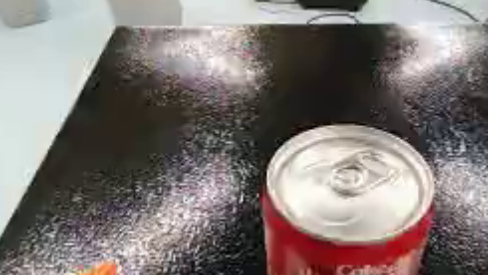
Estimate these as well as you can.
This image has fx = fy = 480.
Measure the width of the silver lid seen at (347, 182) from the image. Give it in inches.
2.2 in.
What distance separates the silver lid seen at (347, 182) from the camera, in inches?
6.3 in.
